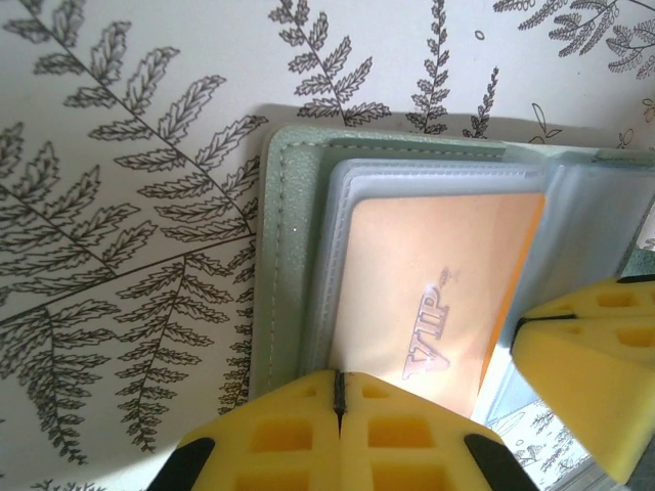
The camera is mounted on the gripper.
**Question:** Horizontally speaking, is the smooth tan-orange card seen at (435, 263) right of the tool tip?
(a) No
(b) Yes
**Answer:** b

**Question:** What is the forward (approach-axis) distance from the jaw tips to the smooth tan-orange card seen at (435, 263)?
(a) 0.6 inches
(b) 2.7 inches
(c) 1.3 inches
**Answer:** a

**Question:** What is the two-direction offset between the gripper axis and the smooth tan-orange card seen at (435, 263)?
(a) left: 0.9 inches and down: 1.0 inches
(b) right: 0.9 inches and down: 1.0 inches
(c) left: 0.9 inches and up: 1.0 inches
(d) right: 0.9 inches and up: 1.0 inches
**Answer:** d

